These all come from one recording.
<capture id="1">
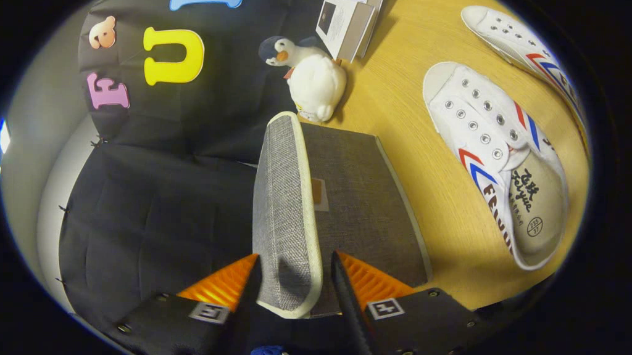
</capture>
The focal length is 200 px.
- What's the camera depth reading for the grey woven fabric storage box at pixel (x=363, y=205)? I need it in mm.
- 223 mm.
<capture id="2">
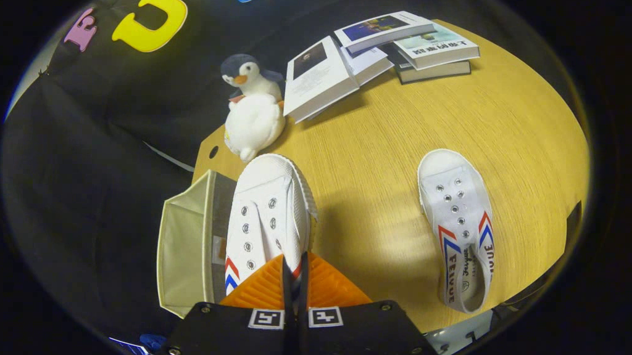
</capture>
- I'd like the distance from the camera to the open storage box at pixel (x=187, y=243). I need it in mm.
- 326 mm.
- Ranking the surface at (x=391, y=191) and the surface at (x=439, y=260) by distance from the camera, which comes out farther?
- The surface at (x=391, y=191).
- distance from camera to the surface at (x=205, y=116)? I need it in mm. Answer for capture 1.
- 823 mm.
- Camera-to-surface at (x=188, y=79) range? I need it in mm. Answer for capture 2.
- 583 mm.
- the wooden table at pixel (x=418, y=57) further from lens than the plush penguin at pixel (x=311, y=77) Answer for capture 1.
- No.
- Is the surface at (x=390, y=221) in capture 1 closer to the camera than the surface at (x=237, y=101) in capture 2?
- Yes.
